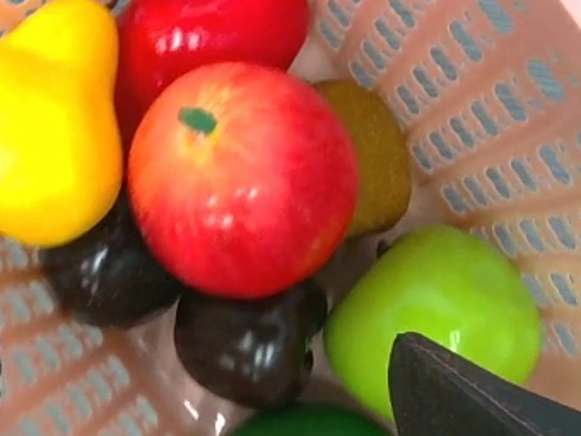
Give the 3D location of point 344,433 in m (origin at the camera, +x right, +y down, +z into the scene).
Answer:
(0.021, 0.084, 0.262)

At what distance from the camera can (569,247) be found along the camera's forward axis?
0.238m

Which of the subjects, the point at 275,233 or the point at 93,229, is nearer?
the point at 275,233

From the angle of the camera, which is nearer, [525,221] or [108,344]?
[525,221]

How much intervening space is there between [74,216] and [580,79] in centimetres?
15.3

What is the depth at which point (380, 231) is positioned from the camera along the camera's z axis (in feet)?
0.979

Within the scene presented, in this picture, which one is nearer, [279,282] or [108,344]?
[279,282]

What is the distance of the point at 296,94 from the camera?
0.760ft

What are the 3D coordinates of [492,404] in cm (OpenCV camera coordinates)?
(3.0, 2.8, 10.3)

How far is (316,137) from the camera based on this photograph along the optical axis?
227 millimetres

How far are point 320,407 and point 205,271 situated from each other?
0.087 meters

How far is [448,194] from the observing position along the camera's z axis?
0.304 metres

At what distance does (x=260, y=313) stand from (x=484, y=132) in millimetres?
103

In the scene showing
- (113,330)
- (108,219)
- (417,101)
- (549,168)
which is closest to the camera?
(549,168)

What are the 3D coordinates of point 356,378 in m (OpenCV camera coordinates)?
(0.025, 0.062, 0.260)

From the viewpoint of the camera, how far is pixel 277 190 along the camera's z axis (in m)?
0.219

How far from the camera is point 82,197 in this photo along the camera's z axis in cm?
21.8

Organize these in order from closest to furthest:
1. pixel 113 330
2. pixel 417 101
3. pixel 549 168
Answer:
pixel 549 168, pixel 417 101, pixel 113 330

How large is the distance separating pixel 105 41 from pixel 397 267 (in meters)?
0.136

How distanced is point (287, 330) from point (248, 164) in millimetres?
76

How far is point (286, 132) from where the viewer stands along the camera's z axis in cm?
22.2

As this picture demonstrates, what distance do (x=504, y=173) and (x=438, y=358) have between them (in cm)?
13.7

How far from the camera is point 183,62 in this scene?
26.2cm
